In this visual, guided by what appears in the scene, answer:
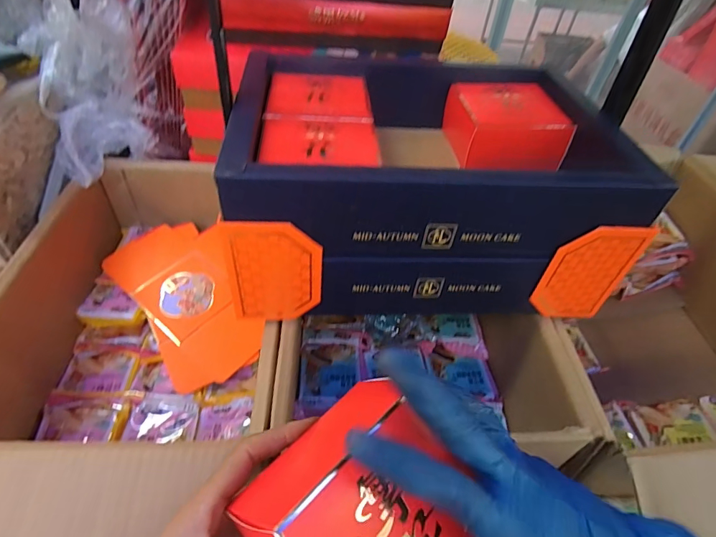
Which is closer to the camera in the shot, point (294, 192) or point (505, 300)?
point (294, 192)

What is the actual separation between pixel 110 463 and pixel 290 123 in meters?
0.31

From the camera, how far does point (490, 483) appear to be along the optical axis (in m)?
0.19

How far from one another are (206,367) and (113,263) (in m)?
0.21

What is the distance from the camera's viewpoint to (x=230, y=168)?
305 millimetres

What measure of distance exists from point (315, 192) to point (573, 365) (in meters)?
0.30

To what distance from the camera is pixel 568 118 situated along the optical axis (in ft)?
1.45

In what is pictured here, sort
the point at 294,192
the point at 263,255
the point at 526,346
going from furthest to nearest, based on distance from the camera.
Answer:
the point at 526,346
the point at 263,255
the point at 294,192

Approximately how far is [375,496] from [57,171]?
591 mm

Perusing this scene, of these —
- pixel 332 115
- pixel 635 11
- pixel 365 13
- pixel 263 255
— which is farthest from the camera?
pixel 635 11

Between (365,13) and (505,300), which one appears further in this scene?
(365,13)

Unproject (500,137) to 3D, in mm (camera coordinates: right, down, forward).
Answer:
(145, -134, 432)

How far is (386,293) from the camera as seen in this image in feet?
1.34

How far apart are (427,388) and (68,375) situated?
49.9cm

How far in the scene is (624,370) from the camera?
0.62 m

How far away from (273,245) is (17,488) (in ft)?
0.81

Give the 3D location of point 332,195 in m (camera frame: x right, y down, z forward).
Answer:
(-0.020, -0.057, 0.328)

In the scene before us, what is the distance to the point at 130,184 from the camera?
0.60 m

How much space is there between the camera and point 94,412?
47.1cm

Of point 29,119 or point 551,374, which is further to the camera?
point 29,119

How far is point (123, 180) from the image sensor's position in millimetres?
592

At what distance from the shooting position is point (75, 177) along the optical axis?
54.6cm

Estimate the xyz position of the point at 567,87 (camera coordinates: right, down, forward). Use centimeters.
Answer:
(23.2, -20.0, 46.7)
